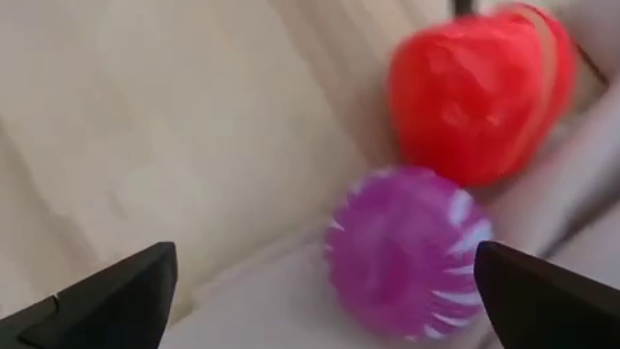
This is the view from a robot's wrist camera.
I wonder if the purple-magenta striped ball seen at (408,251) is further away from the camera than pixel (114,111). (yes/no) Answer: no
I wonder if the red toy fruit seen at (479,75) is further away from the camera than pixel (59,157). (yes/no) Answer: no
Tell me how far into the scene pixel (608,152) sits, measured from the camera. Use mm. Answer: About 139 millimeters from the camera.
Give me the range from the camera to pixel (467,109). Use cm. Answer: I'd estimate 13.5 centimeters.
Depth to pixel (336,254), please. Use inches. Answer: Depth: 5.4 inches.
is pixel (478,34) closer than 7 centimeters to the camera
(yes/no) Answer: no
